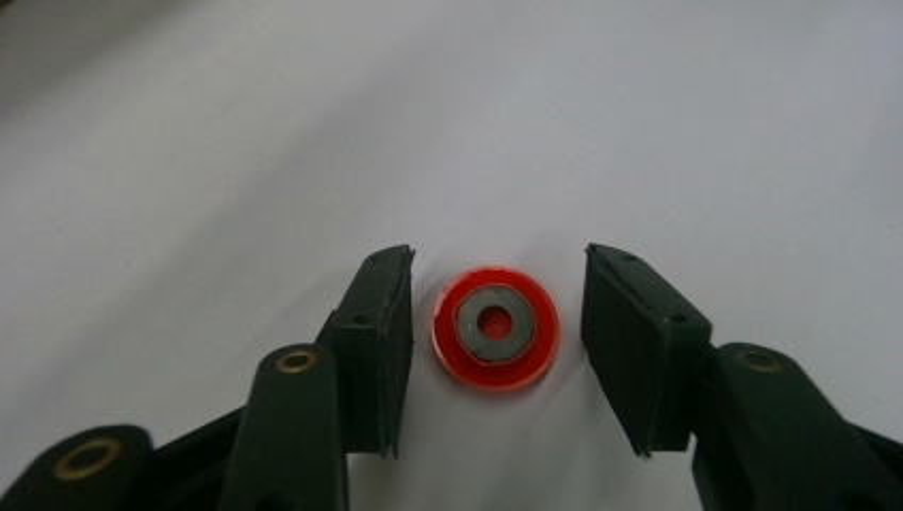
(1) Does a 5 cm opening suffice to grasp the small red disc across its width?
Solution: yes
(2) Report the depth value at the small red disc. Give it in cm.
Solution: about 10.2 cm
